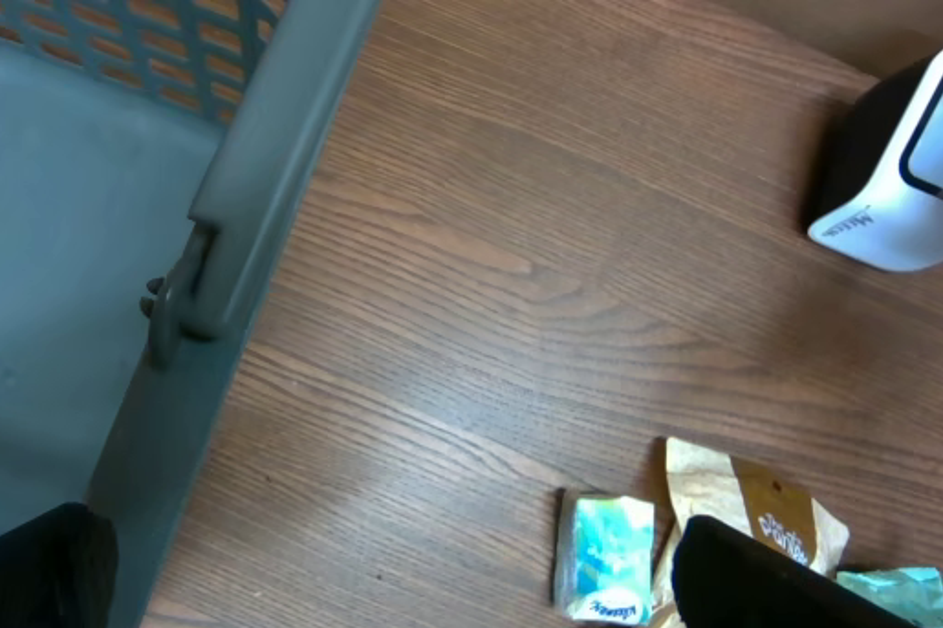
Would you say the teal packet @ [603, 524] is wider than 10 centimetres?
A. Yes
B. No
B

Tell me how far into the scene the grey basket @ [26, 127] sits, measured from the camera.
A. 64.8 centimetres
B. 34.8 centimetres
B

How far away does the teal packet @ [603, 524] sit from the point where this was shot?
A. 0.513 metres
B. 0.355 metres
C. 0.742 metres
B

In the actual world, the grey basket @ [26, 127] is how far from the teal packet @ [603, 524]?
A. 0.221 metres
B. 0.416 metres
B

